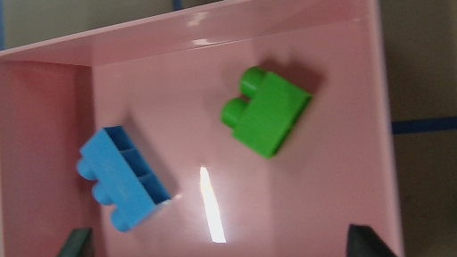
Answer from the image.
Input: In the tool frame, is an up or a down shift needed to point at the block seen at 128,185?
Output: down
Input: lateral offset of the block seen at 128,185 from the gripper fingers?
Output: 6.8 centimeters left
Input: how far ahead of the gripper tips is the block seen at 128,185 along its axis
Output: 22.6 centimeters
